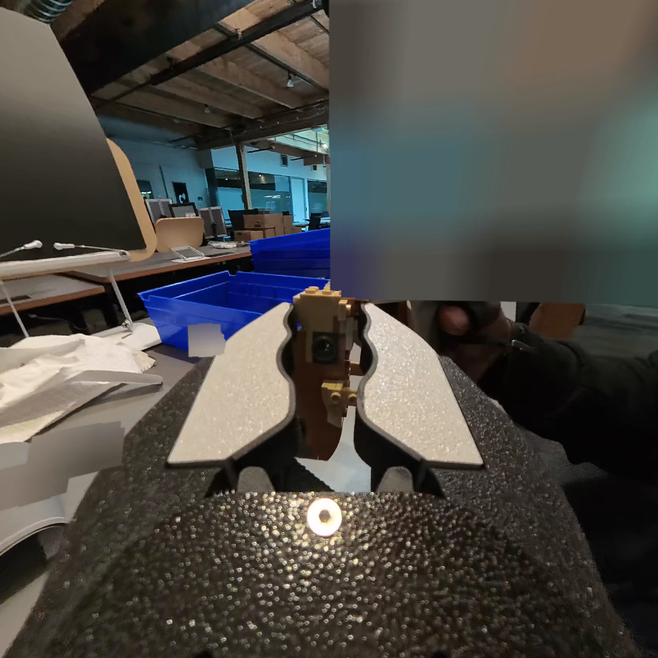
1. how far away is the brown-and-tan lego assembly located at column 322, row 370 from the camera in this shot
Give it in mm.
That's 134 millimeters.
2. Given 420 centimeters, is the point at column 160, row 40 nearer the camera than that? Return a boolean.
true
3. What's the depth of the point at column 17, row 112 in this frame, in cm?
About 45.2 centimeters from the camera.
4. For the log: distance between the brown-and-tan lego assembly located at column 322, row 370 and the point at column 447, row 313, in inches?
Straight line: 3.8 inches.
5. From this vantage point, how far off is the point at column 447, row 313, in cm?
18.0 centimeters, roughly.
